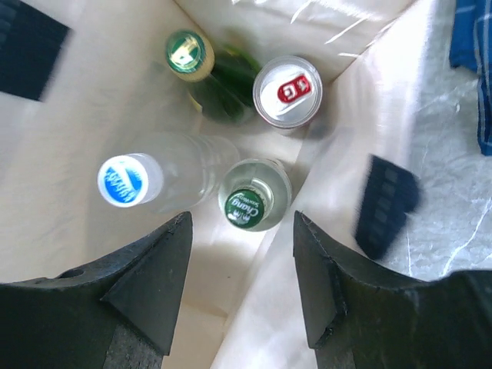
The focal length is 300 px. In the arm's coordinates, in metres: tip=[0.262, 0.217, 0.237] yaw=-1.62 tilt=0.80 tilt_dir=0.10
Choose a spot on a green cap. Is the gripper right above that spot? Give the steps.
Green cap: at (244, 207)
Where the gripper would land: (257, 203)
Offset right in the image ~ -0.009 m
Offset up in the image ~ -0.002 m
Image right, in the arm's axes = (cos(yaw), sin(yaw)) = (cos(-1.62), sin(-1.62)) = (-0.049, -0.999)
Image up, in the arm's axes = (-sin(yaw), cos(yaw)) = (0.999, -0.049)
Move = offset right * image right + offset up * image up = -0.009 * (-0.049, -0.999) + (-0.002) * (0.999, -0.049) = (-0.002, 0.009) m
Goal = tip + move = (0.262, 0.217) + (-0.002, 0.009) = (0.260, 0.226) m
Distance to move = sqrt((-0.002)**2 + 0.009**2) = 0.009 m
Lined up (within 0.02 m)? 0.009 < 0.02, so yes
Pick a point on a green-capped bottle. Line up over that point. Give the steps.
Green-capped bottle: at (219, 76)
Where the gripper would land: (257, 203)
Offset right in the image ~ -0.031 m
Offset up in the image ~ 0.090 m
Image right, in the arm's axes = (cos(yaw), sin(yaw)) = (cos(-1.62), sin(-1.62)) = (-0.049, -0.999)
Image up, in the arm's axes = (-sin(yaw), cos(yaw)) = (0.999, -0.049)
Move = offset right * image right + offset up * image up = -0.031 * (-0.049, -0.999) + 0.090 * (0.999, -0.049) = (0.091, 0.027) m
Goal = tip + move = (0.262, 0.217) + (0.091, 0.027) = (0.353, 0.244) m
Distance to move = sqrt(0.091**2 + 0.027**2) = 0.095 m
Lined up already (within 0.02 m)? 0.095 >= 0.02, so no
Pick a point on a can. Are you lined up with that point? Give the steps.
Can: at (287, 88)
Where the gripper would land: (257, 203)
Offset right in the image ~ 0.018 m
Offset up in the image ~ 0.082 m
Image right, in the arm's axes = (cos(yaw), sin(yaw)) = (cos(-1.62), sin(-1.62)) = (-0.049, -0.999)
Image up, in the arm's axes = (-sin(yaw), cos(yaw)) = (0.999, -0.049)
Move = offset right * image right + offset up * image up = 0.018 * (-0.049, -0.999) + 0.082 * (0.999, -0.049) = (0.081, -0.022) m
Goal = tip + move = (0.262, 0.217) + (0.081, -0.022) = (0.343, 0.195) m
Distance to move = sqrt(0.081**2 + (-0.022)**2) = 0.084 m
Lined up (within 0.02 m)? 0.084 >= 0.02, so no
